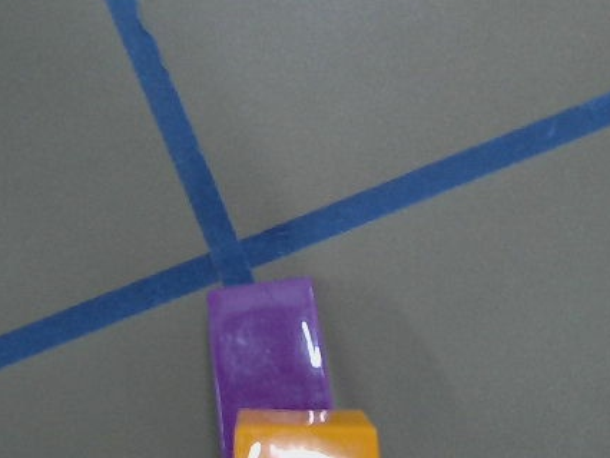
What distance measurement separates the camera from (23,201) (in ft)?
0.687

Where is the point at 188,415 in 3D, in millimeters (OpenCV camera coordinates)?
(-37, 60, 207)

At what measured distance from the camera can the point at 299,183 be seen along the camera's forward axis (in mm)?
213

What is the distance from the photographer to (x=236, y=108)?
214 millimetres

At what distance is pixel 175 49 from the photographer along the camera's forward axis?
0.214 meters

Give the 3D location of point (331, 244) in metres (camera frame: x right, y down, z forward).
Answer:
(0.008, 0.005, 0.212)

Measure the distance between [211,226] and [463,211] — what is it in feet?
0.262

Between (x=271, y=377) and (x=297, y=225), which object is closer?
(x=271, y=377)

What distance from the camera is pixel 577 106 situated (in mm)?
217

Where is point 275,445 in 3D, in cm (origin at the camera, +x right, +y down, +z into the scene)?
(-0.6, 4.5, 13.6)

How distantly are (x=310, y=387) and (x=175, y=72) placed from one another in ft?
0.356

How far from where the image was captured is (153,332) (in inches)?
8.19

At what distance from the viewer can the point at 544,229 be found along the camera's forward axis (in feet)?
0.703

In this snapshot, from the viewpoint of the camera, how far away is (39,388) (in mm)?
206

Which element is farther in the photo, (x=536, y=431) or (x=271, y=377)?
(x=536, y=431)

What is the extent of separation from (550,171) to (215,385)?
0.123 metres

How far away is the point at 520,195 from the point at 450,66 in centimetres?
4.6

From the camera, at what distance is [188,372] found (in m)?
0.208

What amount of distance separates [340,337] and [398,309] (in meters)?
0.020

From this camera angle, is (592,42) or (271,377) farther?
(592,42)

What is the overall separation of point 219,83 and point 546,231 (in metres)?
0.113
